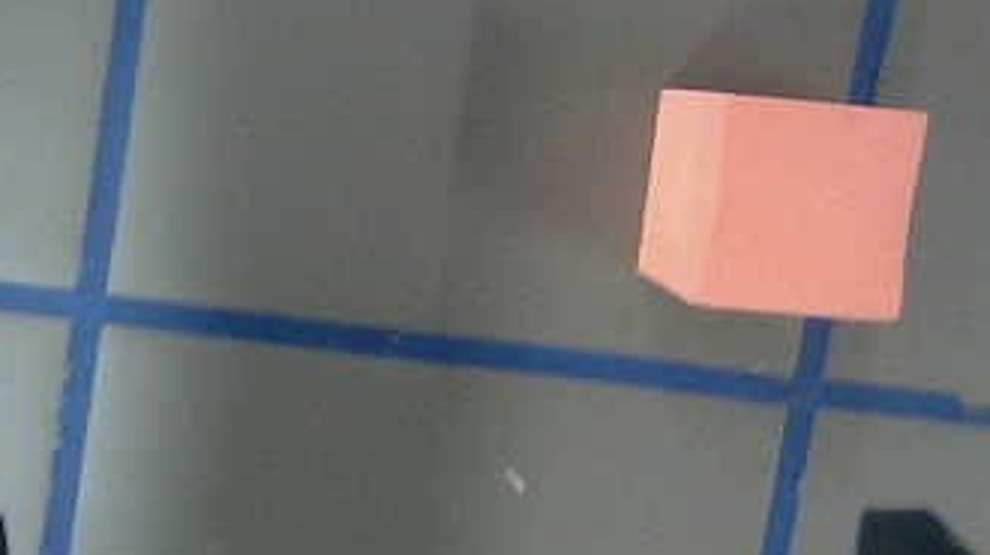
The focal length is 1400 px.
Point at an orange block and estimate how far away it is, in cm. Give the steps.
Position in the image: (778, 196)
Opposite edges: (648, 193), (911, 218)
Size in pixels = sqrt((911 - 648)^2 + (218 - 193)^2) = 264 px
Physical size: about 7.9 cm
Depth = focal length * physical size / size in pixels = 1400 * 7.9 / 264 = 41.9 cm
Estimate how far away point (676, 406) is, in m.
0.472
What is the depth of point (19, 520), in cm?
46.1
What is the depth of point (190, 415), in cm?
46.0
